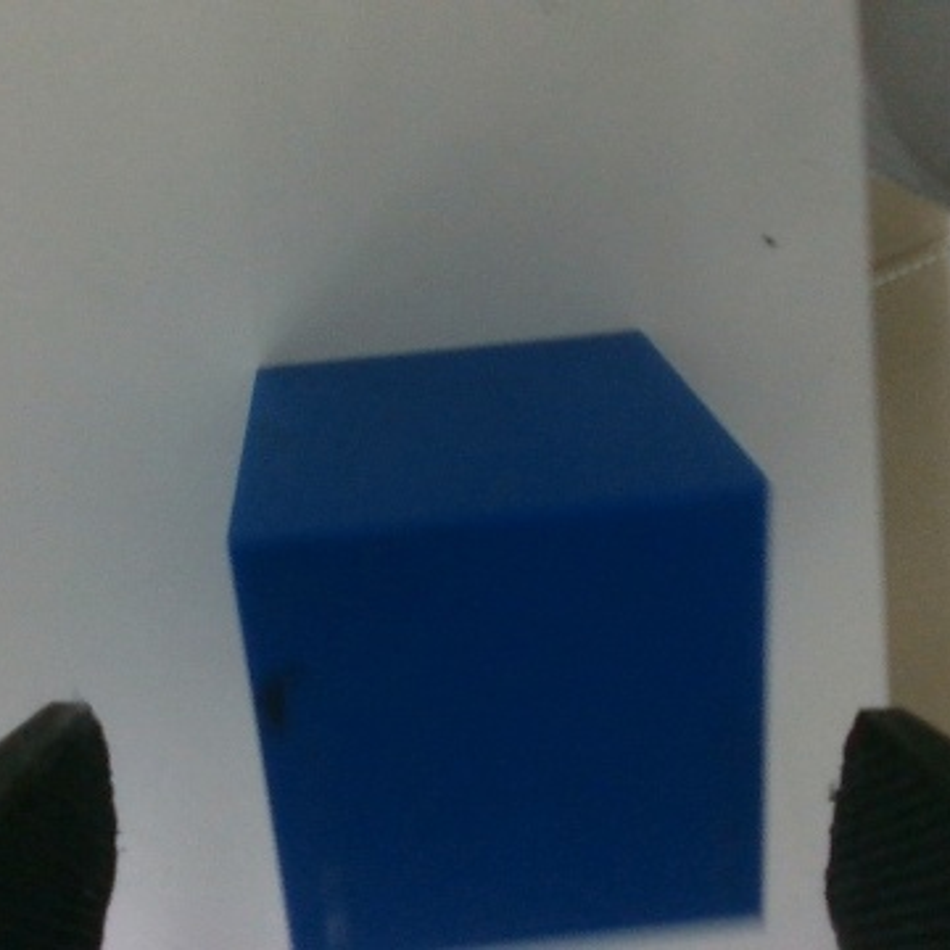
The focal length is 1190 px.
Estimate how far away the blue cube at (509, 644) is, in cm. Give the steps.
Real size ≈ 5.0 cm
Endpoints: (249, 669), (764, 620)
Size in pixels = √((764 − 249)² + (669 − 620)²) = 517 px
Depth = focal length × real size / size in pixels = 1190 × 5.0 / 517 = 11.5 cm
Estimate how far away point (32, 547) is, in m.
0.166
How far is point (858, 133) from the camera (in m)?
0.151
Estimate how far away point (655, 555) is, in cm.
11.2
